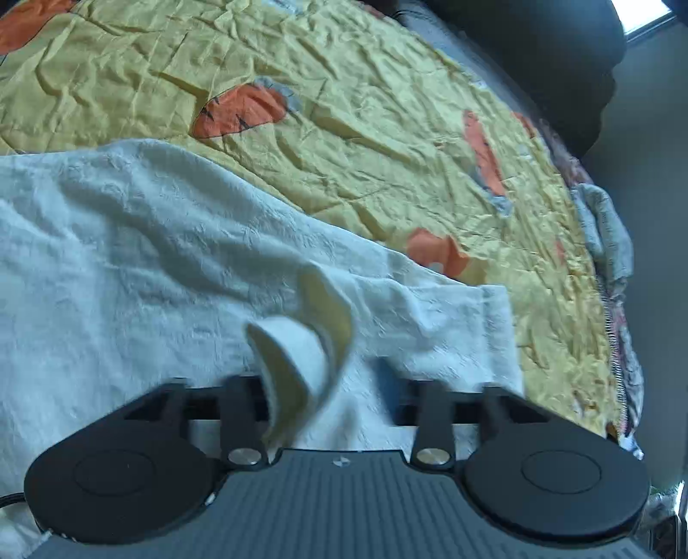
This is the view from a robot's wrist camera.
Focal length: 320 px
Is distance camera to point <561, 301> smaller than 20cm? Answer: No.
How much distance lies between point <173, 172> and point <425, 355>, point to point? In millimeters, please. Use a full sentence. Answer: Measured in 3D, the distance from point <173, 172> to point <425, 355> is 172mm.
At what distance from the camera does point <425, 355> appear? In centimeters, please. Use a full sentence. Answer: Point <425, 355> is at a depth of 18.7cm.
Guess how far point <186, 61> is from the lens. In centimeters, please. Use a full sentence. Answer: Point <186, 61> is at a depth of 16.9cm.
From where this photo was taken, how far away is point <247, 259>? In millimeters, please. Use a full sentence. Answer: Point <247, 259> is at a depth of 147mm.
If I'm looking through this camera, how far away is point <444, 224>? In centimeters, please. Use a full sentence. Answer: The range from the camera to point <444, 224> is 27.4cm.
